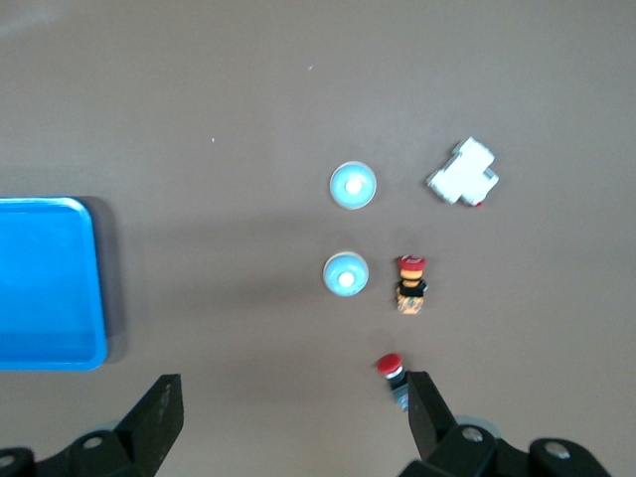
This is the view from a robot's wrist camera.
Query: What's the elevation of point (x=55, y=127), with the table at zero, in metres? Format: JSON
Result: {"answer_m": 0.000}
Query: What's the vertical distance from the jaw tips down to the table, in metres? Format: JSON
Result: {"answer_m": 0.396}
